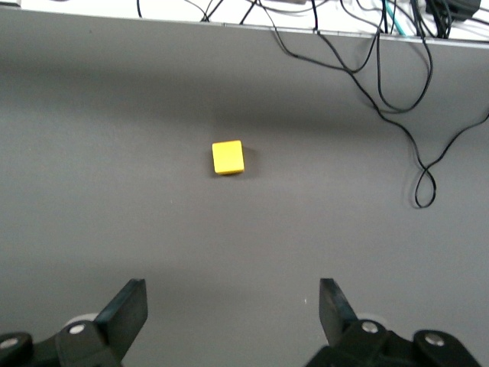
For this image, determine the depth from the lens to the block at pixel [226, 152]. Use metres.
0.507 m.
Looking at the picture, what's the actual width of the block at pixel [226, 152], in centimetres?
5.0 cm.
